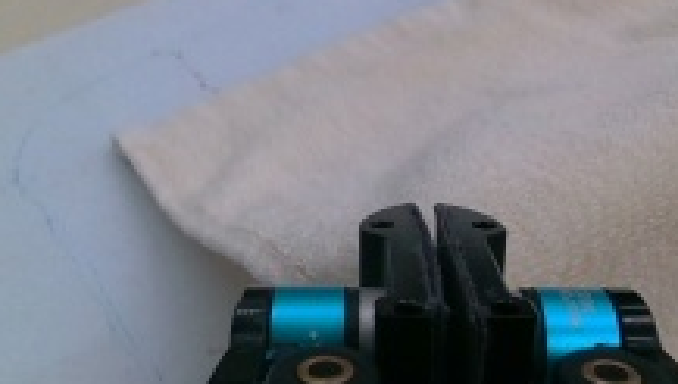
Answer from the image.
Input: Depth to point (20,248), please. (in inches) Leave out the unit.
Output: 8.2
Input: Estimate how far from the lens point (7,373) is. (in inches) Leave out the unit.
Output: 7.2
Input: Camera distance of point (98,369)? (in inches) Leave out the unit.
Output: 7.3
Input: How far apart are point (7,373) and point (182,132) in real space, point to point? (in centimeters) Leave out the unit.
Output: 9.4
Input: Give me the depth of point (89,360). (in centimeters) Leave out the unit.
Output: 18.6
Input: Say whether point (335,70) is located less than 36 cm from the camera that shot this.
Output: yes
